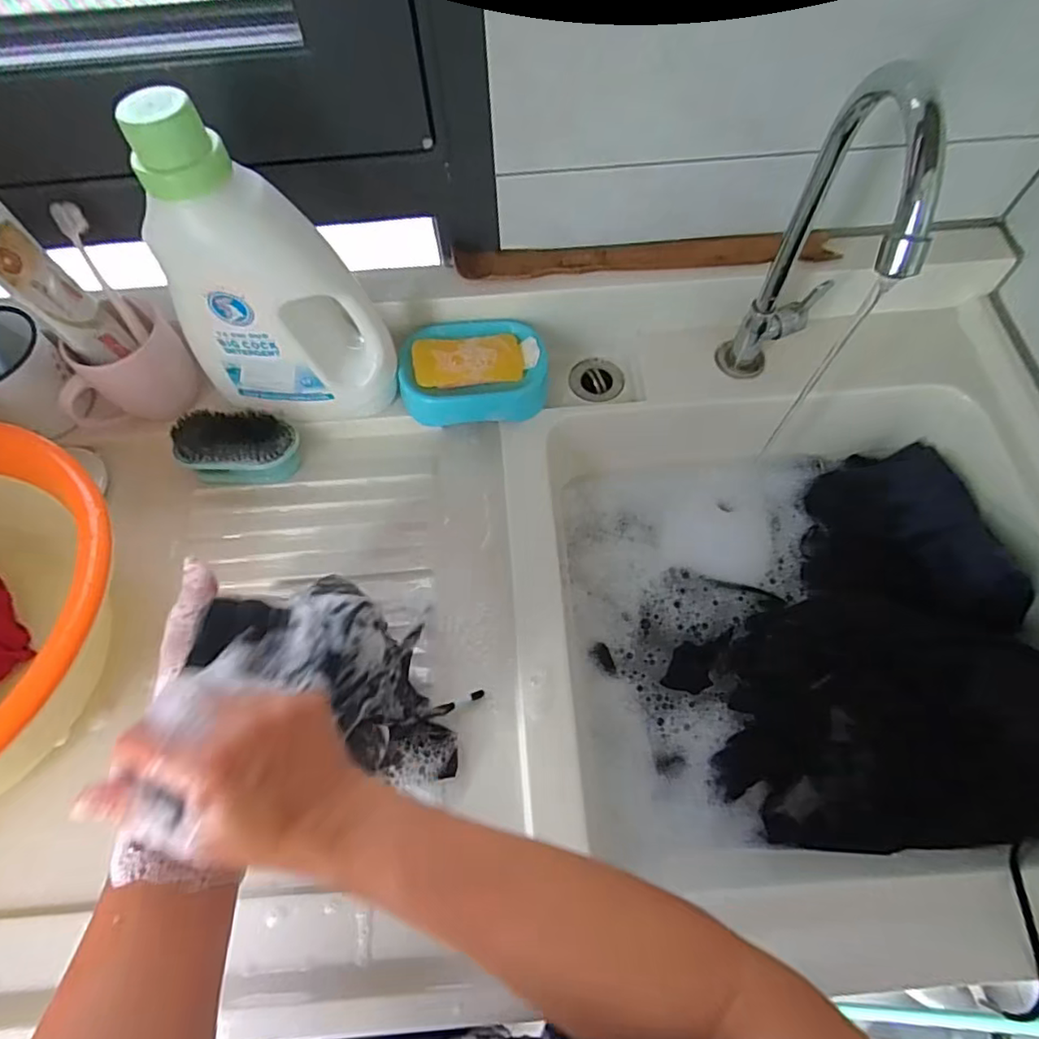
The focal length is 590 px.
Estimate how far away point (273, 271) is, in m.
0.44
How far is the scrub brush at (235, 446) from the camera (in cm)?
57.5
